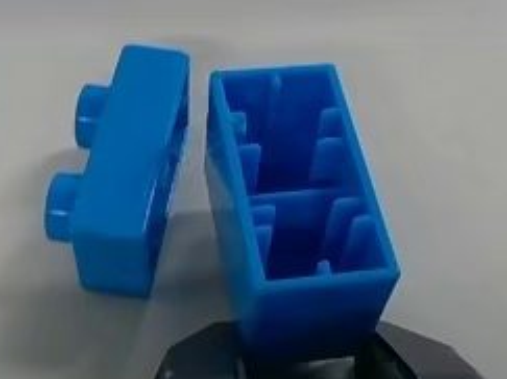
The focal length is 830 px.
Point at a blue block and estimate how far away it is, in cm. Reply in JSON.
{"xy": [299, 209], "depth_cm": 9.8}
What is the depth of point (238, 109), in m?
0.106
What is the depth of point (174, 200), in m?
0.118
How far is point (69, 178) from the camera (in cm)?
10.5
